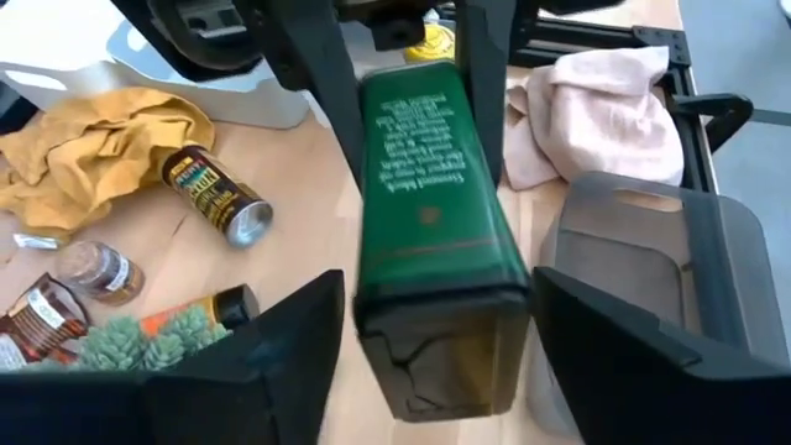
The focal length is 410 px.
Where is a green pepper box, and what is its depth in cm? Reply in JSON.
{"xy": [440, 298], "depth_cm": 7.0}
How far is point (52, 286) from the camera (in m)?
0.337
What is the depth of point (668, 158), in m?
0.369
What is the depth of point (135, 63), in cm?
40.8
